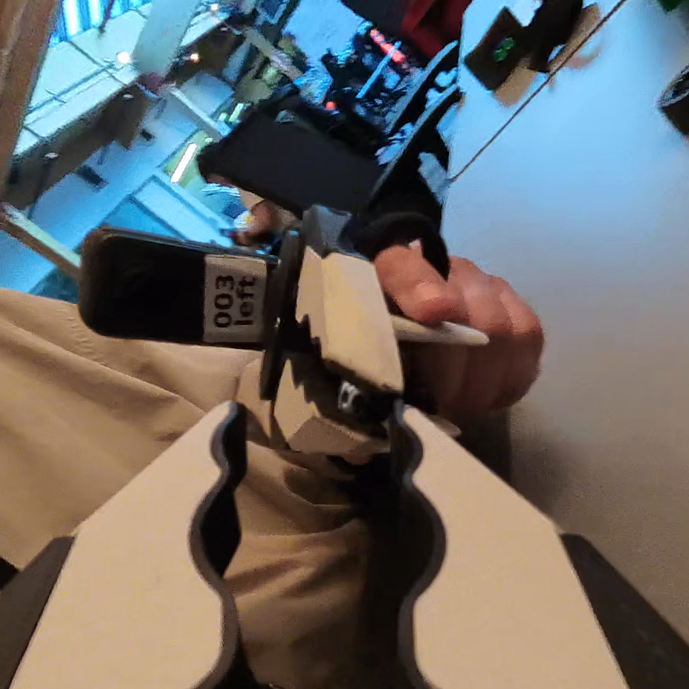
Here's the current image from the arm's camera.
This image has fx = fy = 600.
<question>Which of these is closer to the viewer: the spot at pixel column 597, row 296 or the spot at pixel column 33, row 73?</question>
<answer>the spot at pixel column 597, row 296</answer>
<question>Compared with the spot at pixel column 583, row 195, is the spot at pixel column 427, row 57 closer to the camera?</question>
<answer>nope</answer>
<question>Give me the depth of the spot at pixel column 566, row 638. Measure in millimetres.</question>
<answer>approx. 71 millimeters</answer>
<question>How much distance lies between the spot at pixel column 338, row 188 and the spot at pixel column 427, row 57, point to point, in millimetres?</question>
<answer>approx. 2021 millimeters</answer>
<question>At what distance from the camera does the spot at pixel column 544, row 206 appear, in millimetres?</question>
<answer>approx. 529 millimeters</answer>
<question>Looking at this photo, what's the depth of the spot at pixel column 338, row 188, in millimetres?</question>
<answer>approx. 1467 millimeters</answer>
